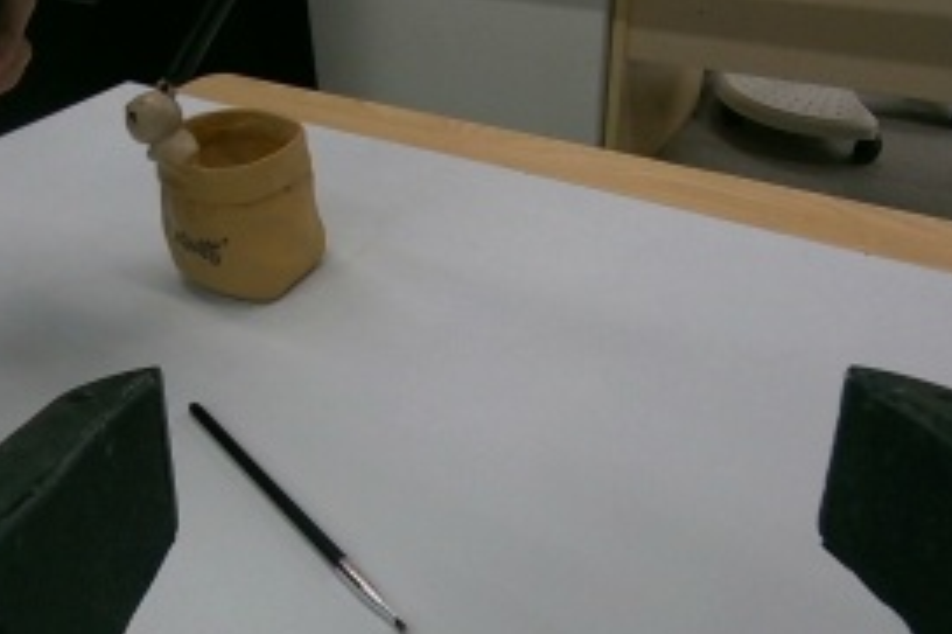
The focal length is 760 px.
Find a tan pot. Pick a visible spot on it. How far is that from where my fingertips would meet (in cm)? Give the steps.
Where the fingertips would meet: at (488, 397), depth ≈ 11.2 cm
Tan pot: at (243, 222), depth ≈ 36.6 cm
Ahead = object depth - fingertip depth = 36.6 - 11.2 = 25.4 cm
Right of the fingertips ≈ -9.8 cm
Down from the fingertips ≈ -6.9 cm
Distance = √(ahead² + right² + down²) = √(25.4² + (-9.8)² + (-6.9)²) = 28.1 cm
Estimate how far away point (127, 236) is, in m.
0.458
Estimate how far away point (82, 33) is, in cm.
137.1
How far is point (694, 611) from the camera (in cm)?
24.4
